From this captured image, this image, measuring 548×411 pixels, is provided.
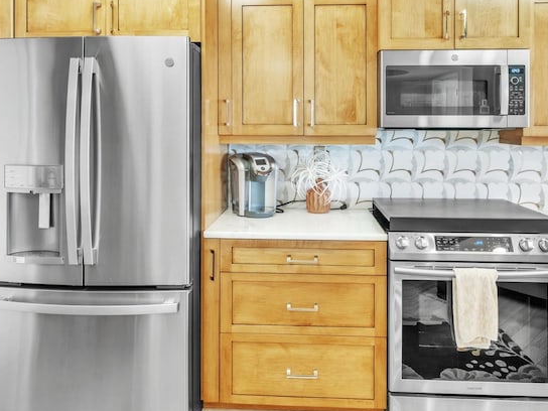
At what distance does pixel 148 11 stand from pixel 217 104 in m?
0.53

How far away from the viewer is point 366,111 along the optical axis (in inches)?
98.9

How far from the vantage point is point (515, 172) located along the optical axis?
2745mm

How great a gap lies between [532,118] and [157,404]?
2199mm

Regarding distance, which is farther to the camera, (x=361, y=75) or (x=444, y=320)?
(x=361, y=75)

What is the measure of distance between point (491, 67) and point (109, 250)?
1.93 metres

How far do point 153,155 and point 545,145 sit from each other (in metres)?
1.92

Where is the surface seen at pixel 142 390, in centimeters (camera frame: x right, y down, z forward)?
(-53, 75, 204)

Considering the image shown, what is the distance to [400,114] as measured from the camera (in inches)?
94.3

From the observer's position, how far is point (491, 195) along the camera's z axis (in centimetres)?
276

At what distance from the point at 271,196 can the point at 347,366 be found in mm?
913

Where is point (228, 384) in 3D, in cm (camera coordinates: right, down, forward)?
(-20, 80, 224)

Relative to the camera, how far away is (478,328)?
2.03m

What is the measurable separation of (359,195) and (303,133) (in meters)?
0.55

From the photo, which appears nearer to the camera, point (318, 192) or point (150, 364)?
point (150, 364)

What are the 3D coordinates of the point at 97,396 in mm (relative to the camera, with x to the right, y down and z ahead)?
(-717, 775, 2042)

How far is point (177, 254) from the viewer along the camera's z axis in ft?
6.67

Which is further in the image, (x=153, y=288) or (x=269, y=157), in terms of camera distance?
(x=269, y=157)

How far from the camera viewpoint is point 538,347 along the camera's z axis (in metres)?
2.08

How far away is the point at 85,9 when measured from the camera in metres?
2.25

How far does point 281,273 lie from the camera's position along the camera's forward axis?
218 cm
